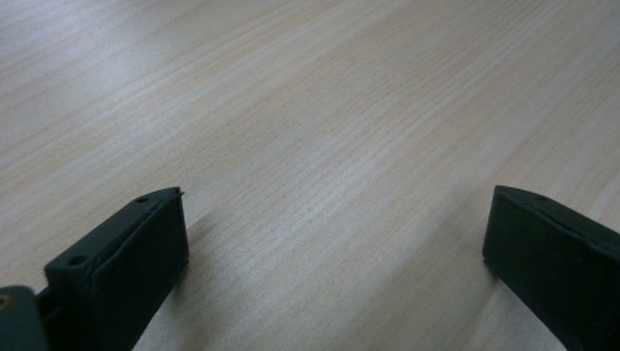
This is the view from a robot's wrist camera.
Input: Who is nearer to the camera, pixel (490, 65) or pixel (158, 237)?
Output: pixel (158, 237)
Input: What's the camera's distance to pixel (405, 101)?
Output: 0.128 m
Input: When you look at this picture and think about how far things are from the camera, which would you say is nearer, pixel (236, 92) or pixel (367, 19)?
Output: pixel (236, 92)
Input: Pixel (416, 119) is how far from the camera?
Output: 0.124 m
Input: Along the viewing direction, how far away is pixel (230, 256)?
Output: 0.099 m
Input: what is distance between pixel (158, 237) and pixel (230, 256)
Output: 0.032 m
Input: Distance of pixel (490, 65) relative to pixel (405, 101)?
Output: 0.046 m
